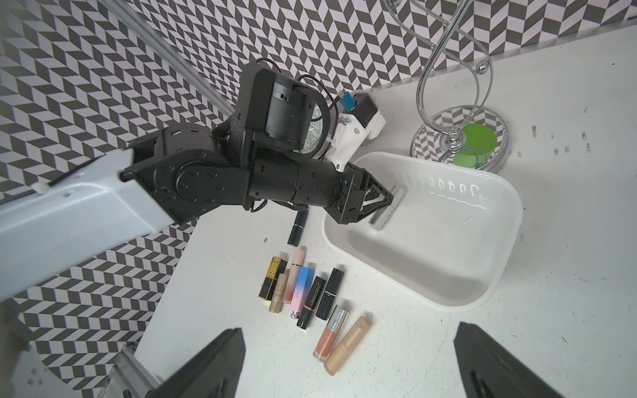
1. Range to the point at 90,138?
roughly 51.6 cm
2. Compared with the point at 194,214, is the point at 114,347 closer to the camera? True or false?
false
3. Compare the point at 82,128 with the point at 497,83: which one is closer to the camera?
the point at 497,83
